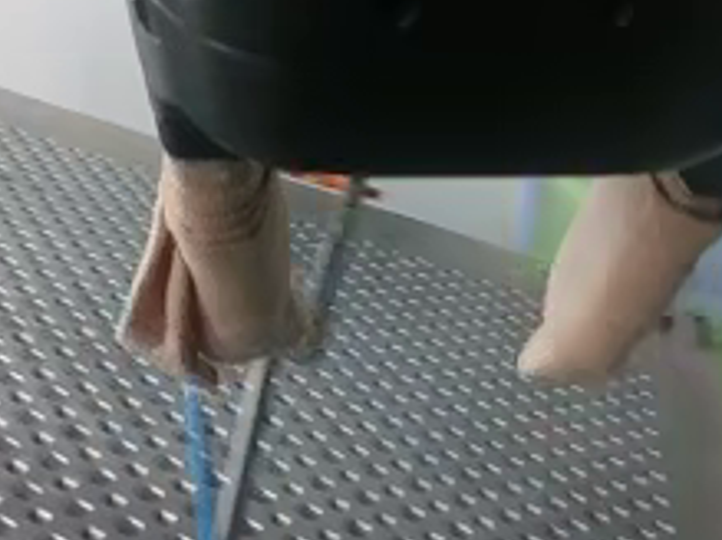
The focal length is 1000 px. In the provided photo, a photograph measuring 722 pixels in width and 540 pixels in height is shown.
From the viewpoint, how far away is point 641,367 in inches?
23.30

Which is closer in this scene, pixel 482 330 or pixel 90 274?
pixel 90 274

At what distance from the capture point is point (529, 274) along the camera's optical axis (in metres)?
0.670

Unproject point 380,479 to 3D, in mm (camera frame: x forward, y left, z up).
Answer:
(433, -9, -91)

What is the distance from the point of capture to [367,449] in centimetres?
45.0

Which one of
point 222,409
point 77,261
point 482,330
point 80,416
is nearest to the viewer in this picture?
point 80,416

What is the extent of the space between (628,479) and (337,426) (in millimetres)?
143

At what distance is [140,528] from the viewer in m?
0.375

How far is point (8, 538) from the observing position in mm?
353

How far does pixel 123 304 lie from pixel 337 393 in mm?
119

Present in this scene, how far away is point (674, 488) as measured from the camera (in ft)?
1.590

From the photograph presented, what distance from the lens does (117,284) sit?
20.70 inches

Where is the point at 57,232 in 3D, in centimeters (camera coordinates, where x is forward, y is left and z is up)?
(56.0, 16.9, 2.1)

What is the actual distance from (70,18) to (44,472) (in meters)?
0.836

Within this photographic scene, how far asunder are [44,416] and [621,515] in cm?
25.8

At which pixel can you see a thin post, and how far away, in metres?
(245, 442), 0.318 metres

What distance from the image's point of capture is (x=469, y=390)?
0.518m

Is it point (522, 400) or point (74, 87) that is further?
point (74, 87)

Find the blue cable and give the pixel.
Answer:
[202,502]
